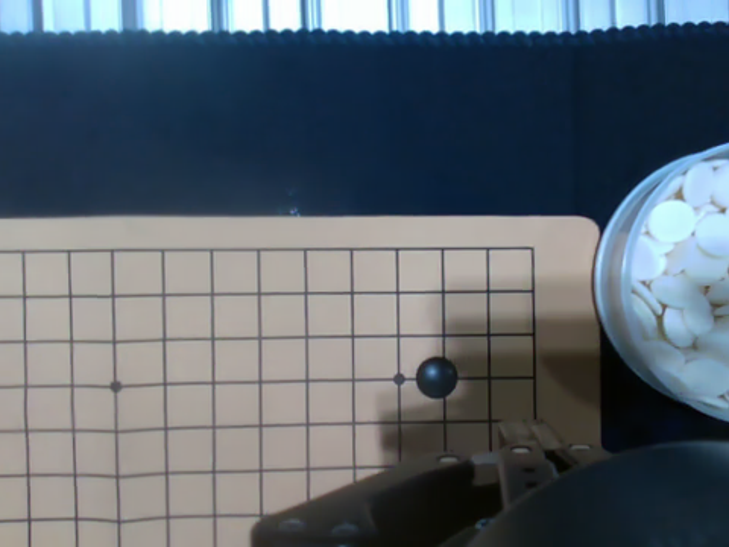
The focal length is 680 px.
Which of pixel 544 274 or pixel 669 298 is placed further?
pixel 544 274

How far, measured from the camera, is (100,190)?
35.9 cm

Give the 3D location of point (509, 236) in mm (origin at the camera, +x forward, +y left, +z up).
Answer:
(355, -76, 19)

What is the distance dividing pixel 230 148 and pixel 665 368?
0.781ft

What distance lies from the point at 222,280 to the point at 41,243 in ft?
0.30

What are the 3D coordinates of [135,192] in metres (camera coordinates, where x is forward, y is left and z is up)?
(0.359, 0.116, 0.041)

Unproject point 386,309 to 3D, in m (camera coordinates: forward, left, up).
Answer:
(0.356, -0.011, -0.019)

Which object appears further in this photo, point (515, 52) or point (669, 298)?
point (515, 52)

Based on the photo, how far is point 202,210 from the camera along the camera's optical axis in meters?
0.36

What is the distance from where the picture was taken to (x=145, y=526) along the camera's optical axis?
14.09 inches

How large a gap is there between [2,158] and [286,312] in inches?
6.34

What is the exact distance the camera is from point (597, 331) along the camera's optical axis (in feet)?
1.16

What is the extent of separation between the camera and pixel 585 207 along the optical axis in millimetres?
354

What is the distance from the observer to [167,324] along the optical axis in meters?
0.36

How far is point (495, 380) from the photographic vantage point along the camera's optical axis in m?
0.35

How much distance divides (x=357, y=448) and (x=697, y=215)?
204 millimetres

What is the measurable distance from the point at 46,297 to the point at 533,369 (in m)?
0.25

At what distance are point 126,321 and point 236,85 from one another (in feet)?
0.43

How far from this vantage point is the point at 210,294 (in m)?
0.36

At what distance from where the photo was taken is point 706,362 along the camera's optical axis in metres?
0.31
